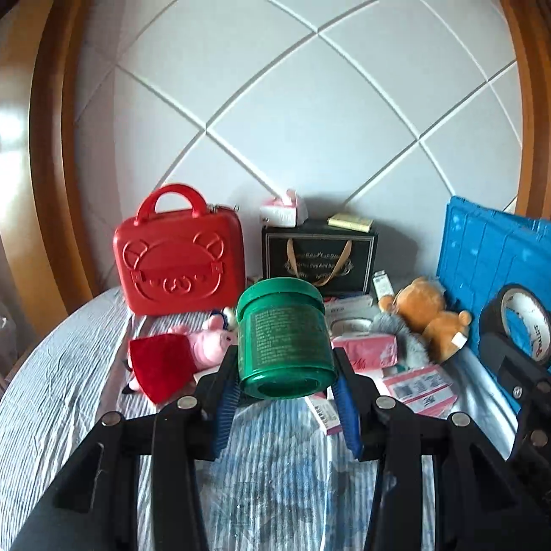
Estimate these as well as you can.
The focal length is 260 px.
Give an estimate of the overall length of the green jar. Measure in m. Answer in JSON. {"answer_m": 0.053}
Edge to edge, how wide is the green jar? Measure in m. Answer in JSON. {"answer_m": 0.037}
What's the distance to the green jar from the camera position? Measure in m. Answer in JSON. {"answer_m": 0.092}
